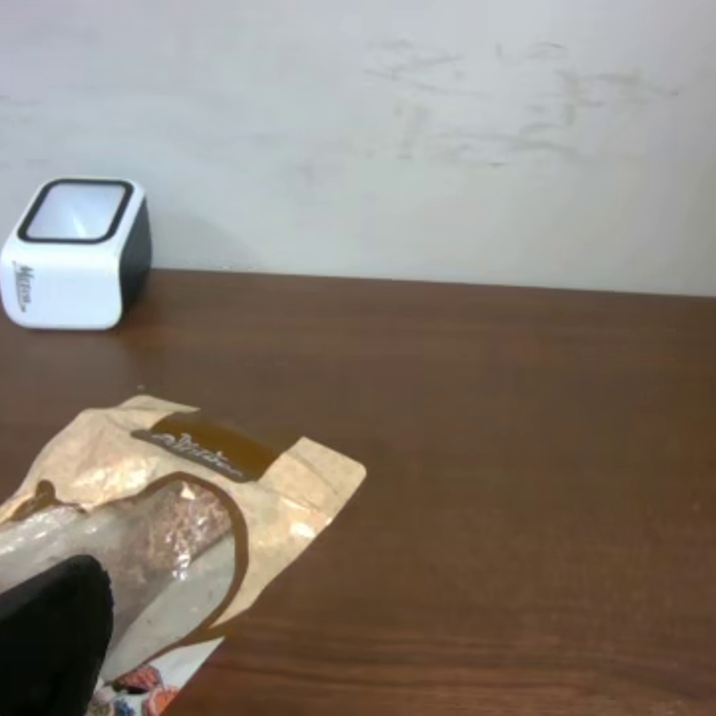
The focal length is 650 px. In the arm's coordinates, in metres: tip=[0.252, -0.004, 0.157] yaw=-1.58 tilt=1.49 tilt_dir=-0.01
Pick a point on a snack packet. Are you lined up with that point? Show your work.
Snack packet: pixel (160, 494)
Where the gripper would land if it went straight down: below the picture
Error right in the picture ≈ -0.118 m
Error up in the picture ≈ 0.167 m
Picture right, in the arm's axes = (cos(yaw), sin(yaw)) = (cos(-1.58), sin(-1.58)) = (-0.009, -1.000)
Picture up, in the arm's axes = (-sin(yaw), cos(yaw)) = (1.000, -0.009)
Move = error right × picture right + error up × picture up = -0.118 × (-0.009, -1.000) + 0.167 × (1.000, -0.009) = (0.168, 0.116) m
Target = tip + move = (0.252, -0.004) + (0.168, 0.116) = (0.420, 0.112) m
Distance to move = √(0.168² + 0.116²) = 0.204 m
Lined up (within 0.02 m)? 0.204 ≥ 0.02, so no
